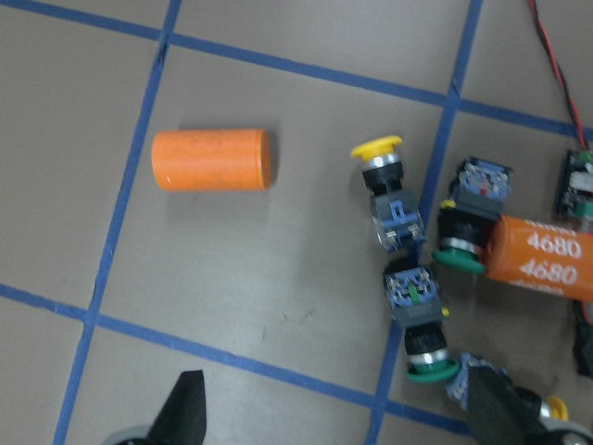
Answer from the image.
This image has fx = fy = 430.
camera-to-yellow-capped button at (381, 176) distance: 31 cm
estimated depth of the green-capped button at (469, 227): 31 cm
the green-capped button at (469, 227)–the yellow-capped button at (381, 176) distance: 7 cm
lens-to-spot at pixel (233, 336) distance: 34 cm
